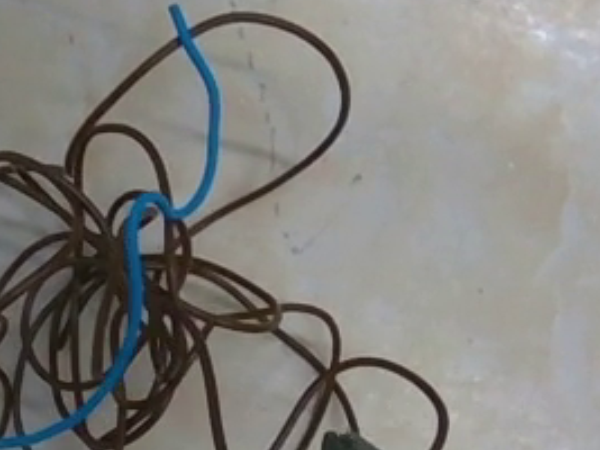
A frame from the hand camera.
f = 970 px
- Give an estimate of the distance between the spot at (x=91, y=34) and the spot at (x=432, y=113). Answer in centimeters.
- Looks like 7.9 cm.
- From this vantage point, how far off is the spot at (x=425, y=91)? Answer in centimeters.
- Estimated at 23.3 cm.
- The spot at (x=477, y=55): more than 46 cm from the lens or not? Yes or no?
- No
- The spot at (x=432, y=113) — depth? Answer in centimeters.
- 23.3 cm.
